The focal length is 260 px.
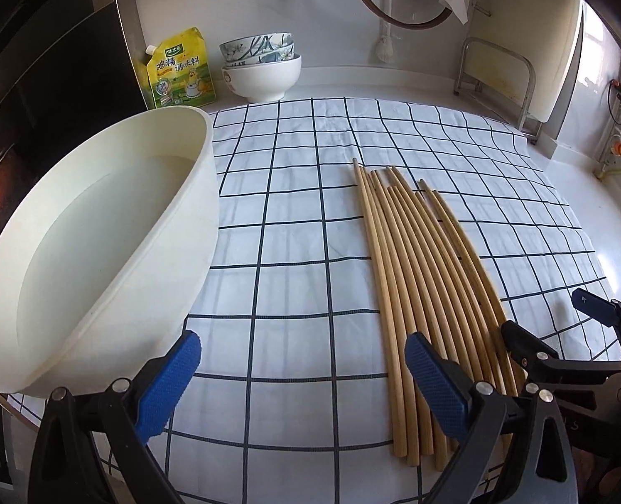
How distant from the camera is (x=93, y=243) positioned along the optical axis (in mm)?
164

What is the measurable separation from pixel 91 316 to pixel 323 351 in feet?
0.383

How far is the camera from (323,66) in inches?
16.18

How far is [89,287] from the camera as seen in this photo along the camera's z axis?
137 mm

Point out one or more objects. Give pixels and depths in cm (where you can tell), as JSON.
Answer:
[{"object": "yellow pouch", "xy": [179, 71], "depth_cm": 34.9}, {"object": "white checked cloth", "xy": [295, 216], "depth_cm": 20.0}, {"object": "large cream basin", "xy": [95, 249], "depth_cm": 16.0}, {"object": "metal rack", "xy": [498, 79]}]

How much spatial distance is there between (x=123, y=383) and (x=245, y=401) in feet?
0.243

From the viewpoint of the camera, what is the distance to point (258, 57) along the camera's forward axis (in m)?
0.286

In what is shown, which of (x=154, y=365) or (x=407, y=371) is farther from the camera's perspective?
(x=407, y=371)

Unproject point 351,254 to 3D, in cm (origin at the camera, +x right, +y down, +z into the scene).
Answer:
(2.8, 0.2, 17.4)

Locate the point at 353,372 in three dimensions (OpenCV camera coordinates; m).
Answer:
(0.024, 0.066, 0.127)

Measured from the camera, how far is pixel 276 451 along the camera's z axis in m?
0.099

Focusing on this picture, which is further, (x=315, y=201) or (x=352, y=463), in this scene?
(x=315, y=201)

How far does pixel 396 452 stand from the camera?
0.095 meters

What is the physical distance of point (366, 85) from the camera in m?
0.434

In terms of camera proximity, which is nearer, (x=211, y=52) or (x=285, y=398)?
(x=285, y=398)

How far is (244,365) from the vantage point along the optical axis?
131 mm

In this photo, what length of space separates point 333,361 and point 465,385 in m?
0.078

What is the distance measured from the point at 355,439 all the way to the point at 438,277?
0.115 m
